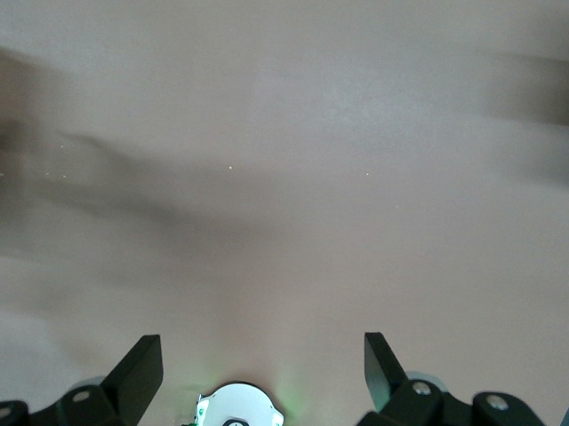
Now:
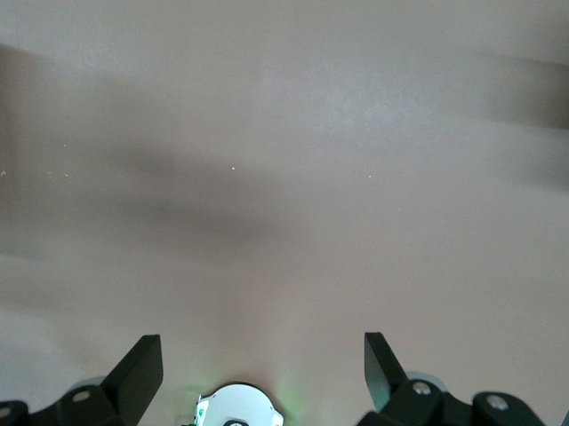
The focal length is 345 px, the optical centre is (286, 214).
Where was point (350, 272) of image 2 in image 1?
[349, 270]
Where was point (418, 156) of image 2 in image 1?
[415, 154]
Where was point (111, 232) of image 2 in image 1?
[109, 233]
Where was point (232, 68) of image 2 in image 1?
[228, 67]
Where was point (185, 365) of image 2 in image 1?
[185, 364]
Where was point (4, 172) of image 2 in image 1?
[1, 173]
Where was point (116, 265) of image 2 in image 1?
[114, 266]
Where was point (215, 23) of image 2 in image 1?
[211, 22]
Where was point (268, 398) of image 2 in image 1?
[268, 397]
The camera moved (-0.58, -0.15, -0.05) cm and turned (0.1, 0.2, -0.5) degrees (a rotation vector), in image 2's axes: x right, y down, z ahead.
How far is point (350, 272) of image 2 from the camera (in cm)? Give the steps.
Match in image 1: (349, 270)
Lens distortion: small
With the camera's turn undone = (349, 270) rotated by (-0.1, -0.2, 0.5) degrees = (347, 271)
Disparity in x = 347 − 350 = -3 px, too small to triangulate
Depth ≈ 67.1 cm
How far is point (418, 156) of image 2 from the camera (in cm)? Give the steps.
Match in image 1: (415, 154)
Lens distortion: small
With the camera's turn undone = (415, 154) rotated by (-0.1, -0.2, 0.5) degrees = (414, 156)
Disparity in x = 414 − 418 = -4 px, too small to triangulate
Depth ≈ 61.3 cm
